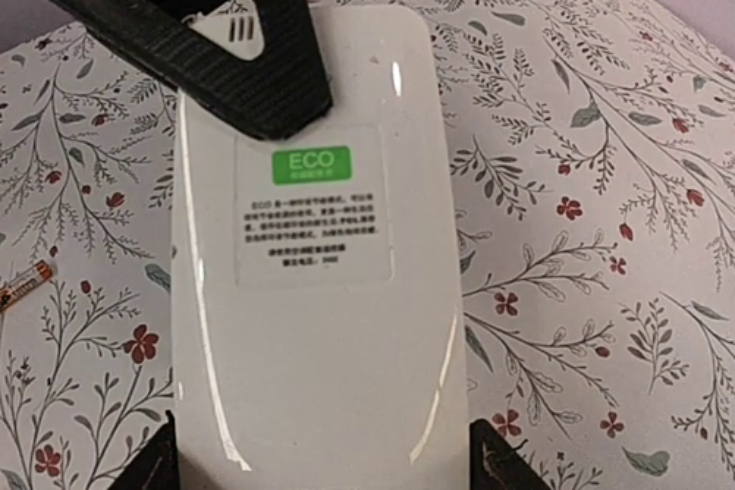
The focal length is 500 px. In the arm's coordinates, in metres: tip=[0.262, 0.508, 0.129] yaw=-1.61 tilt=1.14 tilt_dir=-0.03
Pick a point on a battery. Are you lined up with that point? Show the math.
Battery: pixel (30, 279)
Spot straight below the gripper: (327, 448)
Error right in the image ≈ -0.168 m
Error up in the image ≈ 0.103 m
Image right, in the arm's axes = (cos(yaw), sin(yaw)) = (cos(-1.61), sin(-1.61)) = (-0.039, -0.999)
Image up, in the arm's axes = (-sin(yaw), cos(yaw)) = (0.999, -0.039)
Move = error right × image right + error up × image up = -0.168 × (-0.039, -0.999) + 0.103 × (0.999, -0.039) = (0.109, 0.164) m
Target = tip + move = (0.262, 0.508) + (0.109, 0.164) = (0.371, 0.672) m
Distance to move = √(0.109² + 0.164²) = 0.197 m
Lined up (within 0.02 m)? 0.197 ≥ 0.02, so no
